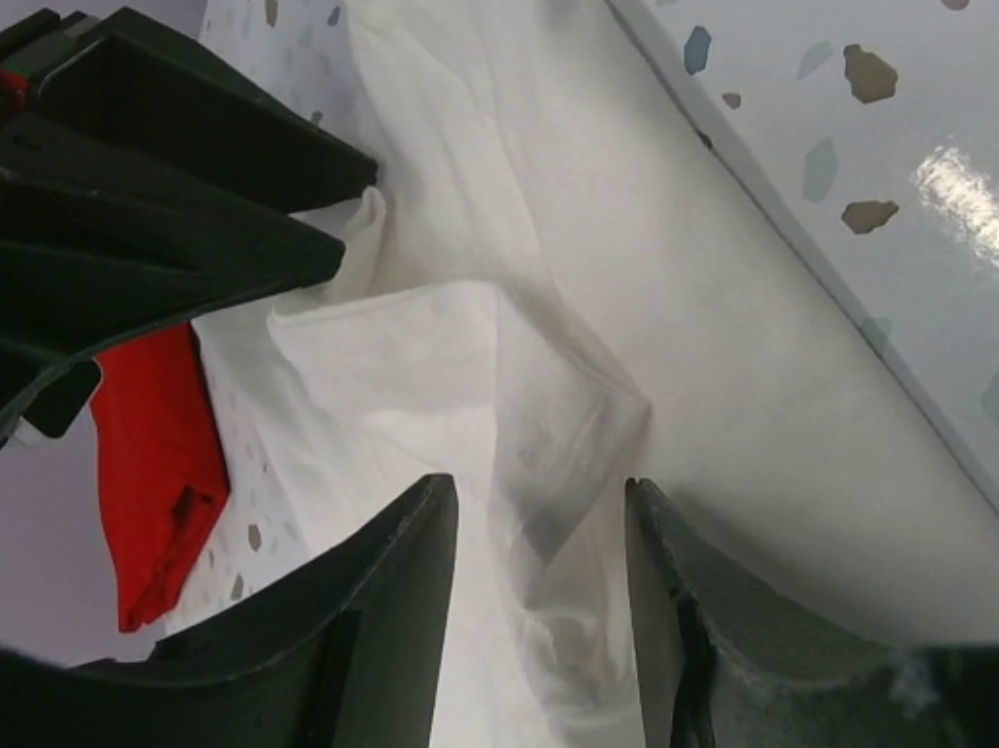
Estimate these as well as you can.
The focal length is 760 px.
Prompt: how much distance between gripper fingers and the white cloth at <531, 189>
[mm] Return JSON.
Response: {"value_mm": 68}

